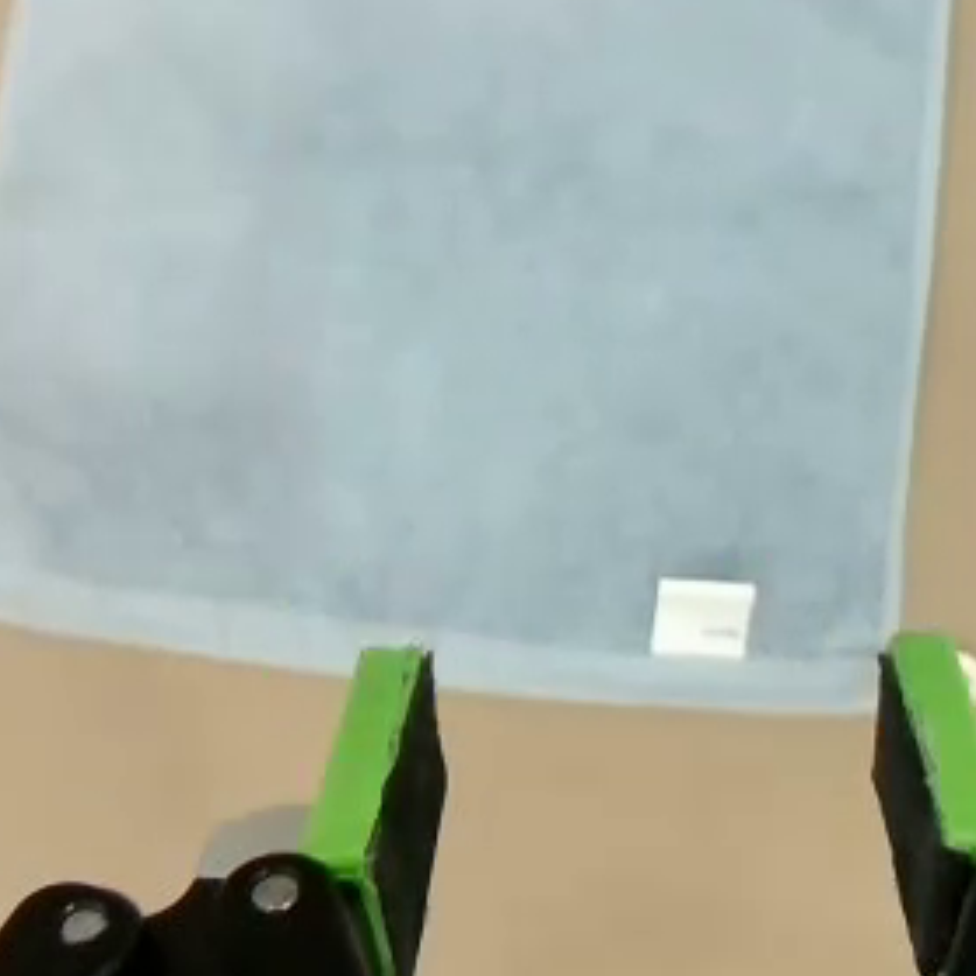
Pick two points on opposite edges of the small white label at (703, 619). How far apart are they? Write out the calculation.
True size ~ 3.2 cm
Edge pixels: (656, 616), (751, 622)
Size in pixels = sqrt((751 - 656)**2 + (622 - 616)**2) = 95 px
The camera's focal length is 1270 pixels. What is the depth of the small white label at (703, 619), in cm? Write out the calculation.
Depth = focal length * true size / size in pixels = 1270 * 3.2 / 95 = 42.8 cm
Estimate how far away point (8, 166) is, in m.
0.403
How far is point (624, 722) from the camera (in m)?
0.417
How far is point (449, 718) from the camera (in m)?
0.411
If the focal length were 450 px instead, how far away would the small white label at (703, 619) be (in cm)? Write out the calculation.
Depth = focal length * true size / size in pixels = 450 * 3.2 / 95 = 15.2 cm
